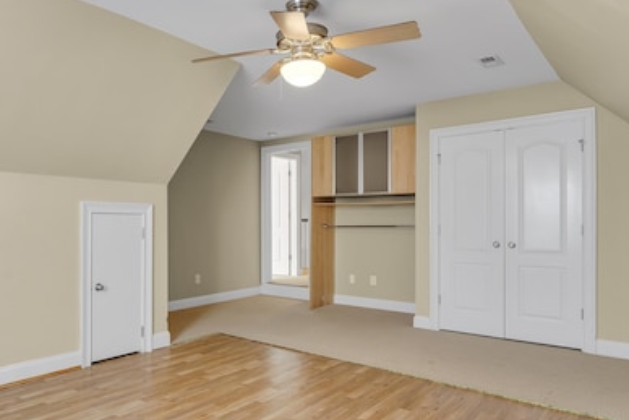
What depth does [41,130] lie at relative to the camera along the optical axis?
321 cm

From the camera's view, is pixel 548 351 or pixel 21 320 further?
pixel 548 351

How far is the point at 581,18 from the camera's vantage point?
2.40 meters

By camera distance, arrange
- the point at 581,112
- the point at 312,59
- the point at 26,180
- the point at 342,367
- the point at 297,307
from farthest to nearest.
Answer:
1. the point at 297,307
2. the point at 581,112
3. the point at 342,367
4. the point at 26,180
5. the point at 312,59

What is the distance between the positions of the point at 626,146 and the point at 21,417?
5297mm

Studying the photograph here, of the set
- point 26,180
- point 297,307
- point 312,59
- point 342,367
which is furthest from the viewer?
point 297,307

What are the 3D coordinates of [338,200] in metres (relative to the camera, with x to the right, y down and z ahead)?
(0.29, -0.13, 6.94)

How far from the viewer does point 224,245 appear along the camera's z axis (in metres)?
7.06

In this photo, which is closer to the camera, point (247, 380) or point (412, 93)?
point (247, 380)

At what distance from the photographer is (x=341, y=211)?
7.07 m

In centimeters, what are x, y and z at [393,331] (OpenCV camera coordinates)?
(82, 134, 539)

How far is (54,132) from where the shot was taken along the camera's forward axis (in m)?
3.29

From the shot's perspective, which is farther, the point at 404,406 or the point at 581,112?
the point at 581,112

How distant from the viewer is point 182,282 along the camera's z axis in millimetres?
6415

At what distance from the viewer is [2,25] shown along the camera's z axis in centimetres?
249

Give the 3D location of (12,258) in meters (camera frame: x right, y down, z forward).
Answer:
(-2.33, 0.38, 3.32)

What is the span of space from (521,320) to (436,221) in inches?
49.9

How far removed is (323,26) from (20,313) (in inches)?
120

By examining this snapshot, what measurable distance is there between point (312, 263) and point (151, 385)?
11.3 ft

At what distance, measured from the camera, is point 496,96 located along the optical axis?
5.22 m

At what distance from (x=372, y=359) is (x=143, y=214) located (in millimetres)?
2481

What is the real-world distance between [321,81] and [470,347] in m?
2.90

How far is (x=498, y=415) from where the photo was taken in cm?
326
